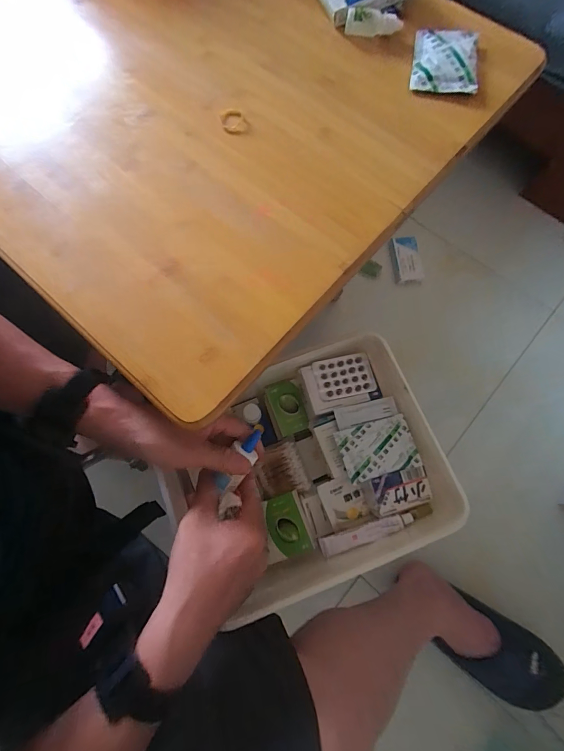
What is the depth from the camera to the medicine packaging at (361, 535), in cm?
45.2
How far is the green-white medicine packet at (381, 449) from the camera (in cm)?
45.5
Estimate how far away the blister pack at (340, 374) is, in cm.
49.5
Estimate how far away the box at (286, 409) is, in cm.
53.9
